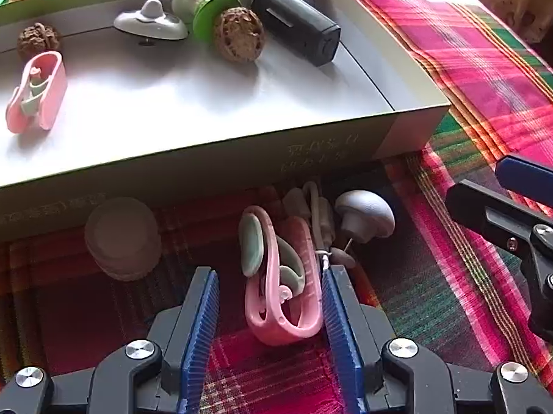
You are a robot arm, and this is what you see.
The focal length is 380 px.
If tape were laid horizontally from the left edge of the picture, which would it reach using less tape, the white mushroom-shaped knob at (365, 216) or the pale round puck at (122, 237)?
The pale round puck.
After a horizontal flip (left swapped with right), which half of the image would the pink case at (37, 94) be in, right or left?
Right.
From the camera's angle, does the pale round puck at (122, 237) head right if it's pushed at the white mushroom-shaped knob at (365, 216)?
Yes.
